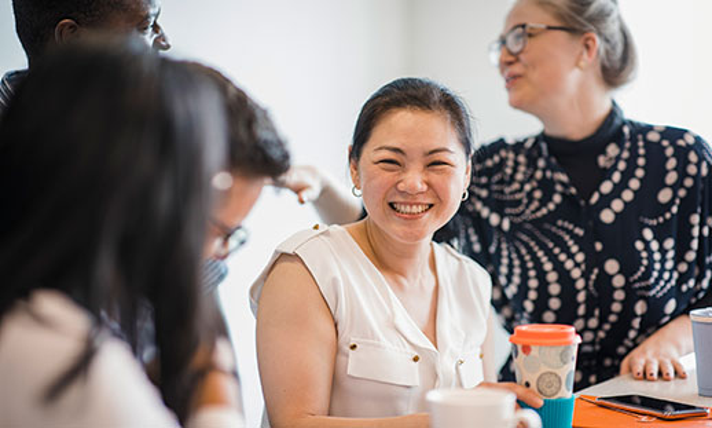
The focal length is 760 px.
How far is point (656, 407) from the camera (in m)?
1.477
